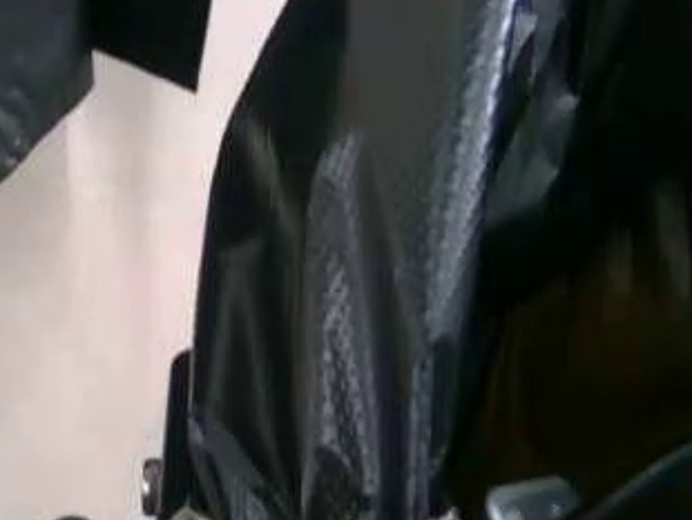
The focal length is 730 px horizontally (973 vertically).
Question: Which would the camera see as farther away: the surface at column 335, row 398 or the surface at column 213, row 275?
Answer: the surface at column 213, row 275

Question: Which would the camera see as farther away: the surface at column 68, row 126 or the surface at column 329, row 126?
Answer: the surface at column 68, row 126

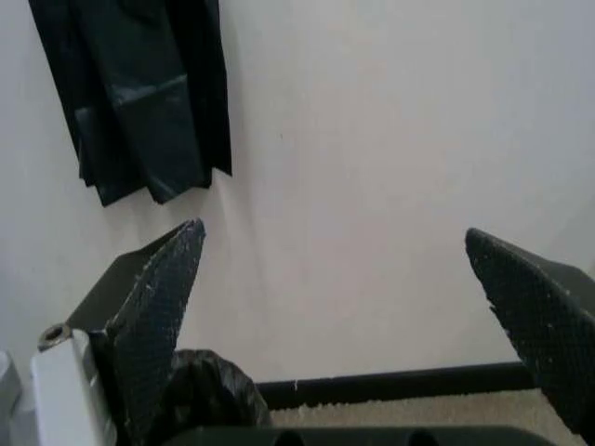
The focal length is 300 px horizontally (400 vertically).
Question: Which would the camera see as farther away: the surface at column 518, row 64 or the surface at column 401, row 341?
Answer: the surface at column 401, row 341

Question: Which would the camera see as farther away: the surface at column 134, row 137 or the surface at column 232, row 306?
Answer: the surface at column 232, row 306

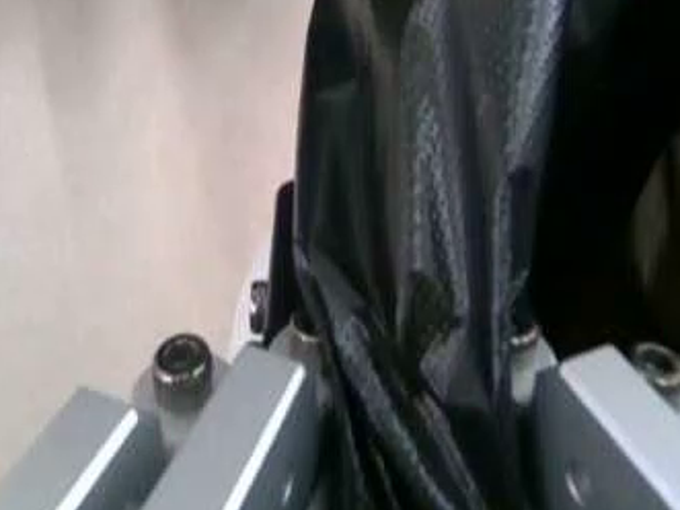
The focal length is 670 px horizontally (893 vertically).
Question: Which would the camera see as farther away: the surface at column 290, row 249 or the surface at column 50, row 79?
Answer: the surface at column 50, row 79

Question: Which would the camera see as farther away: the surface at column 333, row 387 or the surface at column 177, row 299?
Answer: the surface at column 177, row 299

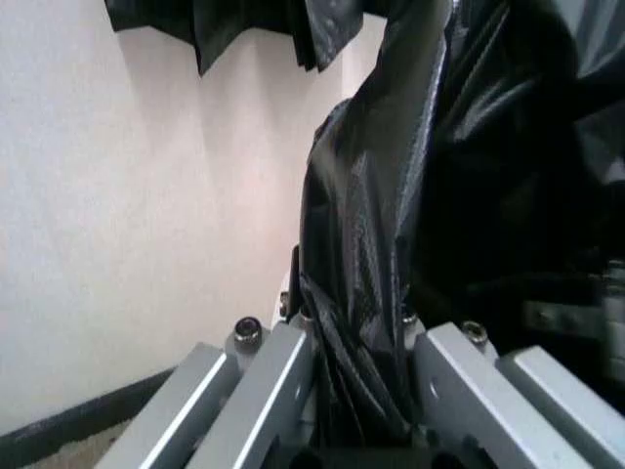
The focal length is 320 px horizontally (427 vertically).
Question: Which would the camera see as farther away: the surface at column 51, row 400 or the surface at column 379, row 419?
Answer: the surface at column 51, row 400

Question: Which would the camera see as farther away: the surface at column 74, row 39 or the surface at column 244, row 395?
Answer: the surface at column 74, row 39

